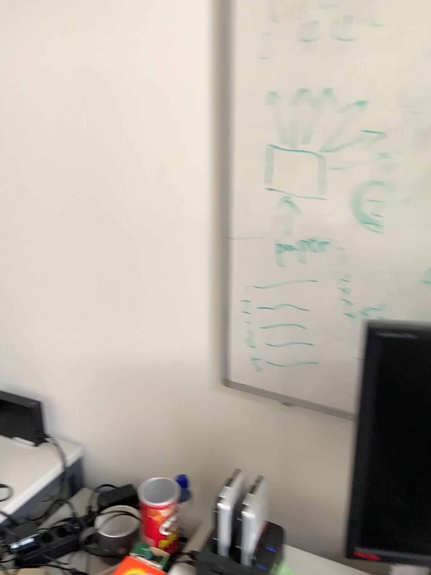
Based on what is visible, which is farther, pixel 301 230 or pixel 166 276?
pixel 166 276

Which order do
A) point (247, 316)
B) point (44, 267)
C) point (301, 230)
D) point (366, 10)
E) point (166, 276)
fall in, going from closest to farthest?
1. point (366, 10)
2. point (301, 230)
3. point (247, 316)
4. point (166, 276)
5. point (44, 267)

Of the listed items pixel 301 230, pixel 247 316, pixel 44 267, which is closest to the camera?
pixel 301 230

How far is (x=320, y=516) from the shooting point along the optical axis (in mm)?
1116

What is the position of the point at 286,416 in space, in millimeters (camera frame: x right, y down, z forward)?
(149, 270, 1094)

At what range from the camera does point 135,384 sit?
1276 mm

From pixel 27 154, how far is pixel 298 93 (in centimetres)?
69

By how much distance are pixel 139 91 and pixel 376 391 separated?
73cm

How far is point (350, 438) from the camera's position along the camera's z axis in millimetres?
1015

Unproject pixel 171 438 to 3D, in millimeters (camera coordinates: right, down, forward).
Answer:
(-106, 366, 1271)

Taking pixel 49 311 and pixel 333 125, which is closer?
pixel 333 125

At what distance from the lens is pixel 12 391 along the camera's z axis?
1.52 metres

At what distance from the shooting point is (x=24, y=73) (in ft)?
3.80

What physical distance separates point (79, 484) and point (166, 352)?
0.58 meters

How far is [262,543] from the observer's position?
97 centimetres

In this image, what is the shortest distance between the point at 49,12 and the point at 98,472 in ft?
3.75

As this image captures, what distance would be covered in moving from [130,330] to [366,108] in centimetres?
72

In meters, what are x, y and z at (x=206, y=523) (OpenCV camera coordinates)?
(-0.02, 0.52, 1.16)

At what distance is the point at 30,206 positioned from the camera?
1273 mm

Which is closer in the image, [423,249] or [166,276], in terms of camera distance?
[423,249]

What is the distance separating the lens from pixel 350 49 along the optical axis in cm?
81

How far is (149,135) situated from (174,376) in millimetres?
542

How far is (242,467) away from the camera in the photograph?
1.19m
